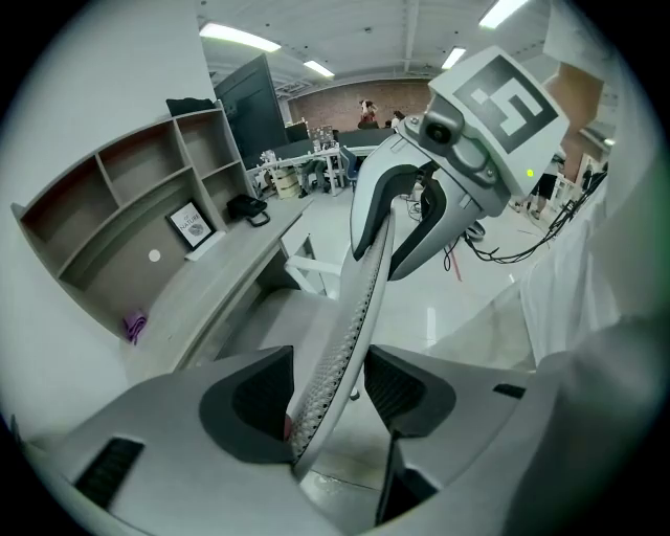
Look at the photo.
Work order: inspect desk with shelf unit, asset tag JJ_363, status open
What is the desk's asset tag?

JJ_363

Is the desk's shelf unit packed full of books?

No, its shelf compartments are mostly empty.

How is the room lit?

Brightly, by ceiling lights

Let me know the depth of the spot at [362, 282]. (in m)

0.110 meters

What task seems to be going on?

Two robot grippers seem to be handling a long, pale, perforated item near a desk.

